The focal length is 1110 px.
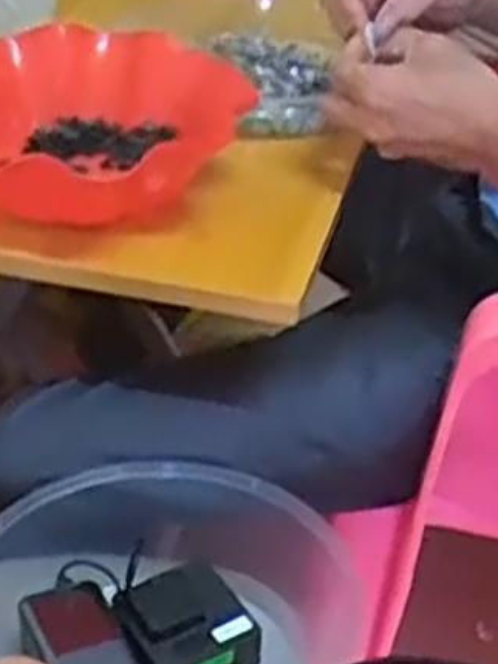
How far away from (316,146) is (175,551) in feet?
1.031

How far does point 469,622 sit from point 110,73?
628 mm

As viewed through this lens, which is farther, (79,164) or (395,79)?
(79,164)

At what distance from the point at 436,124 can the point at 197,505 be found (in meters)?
0.287

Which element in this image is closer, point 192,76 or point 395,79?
point 395,79

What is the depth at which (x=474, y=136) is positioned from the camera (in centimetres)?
73.2

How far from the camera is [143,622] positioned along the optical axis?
26.58 inches

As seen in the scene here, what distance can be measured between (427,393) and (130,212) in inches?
9.25

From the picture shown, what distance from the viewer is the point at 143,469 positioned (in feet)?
2.328

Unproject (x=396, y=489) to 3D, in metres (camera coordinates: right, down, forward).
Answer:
(0.107, 0.114, 0.800)

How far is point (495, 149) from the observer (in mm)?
727

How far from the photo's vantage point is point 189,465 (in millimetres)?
714

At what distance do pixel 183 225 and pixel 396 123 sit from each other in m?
0.154

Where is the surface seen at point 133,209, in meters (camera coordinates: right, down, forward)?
(-0.074, -0.077, 0.727)

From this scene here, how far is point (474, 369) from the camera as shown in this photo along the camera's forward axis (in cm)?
69.8

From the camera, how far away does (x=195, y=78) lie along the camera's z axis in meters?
0.827

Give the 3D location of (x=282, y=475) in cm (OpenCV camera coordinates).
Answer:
(2.2, 9.7, 74.5)

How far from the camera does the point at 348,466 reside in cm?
76.1

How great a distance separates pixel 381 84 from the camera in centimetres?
74.1

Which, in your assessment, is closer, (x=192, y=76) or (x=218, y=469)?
(x=218, y=469)

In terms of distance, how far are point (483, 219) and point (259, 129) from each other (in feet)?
0.614
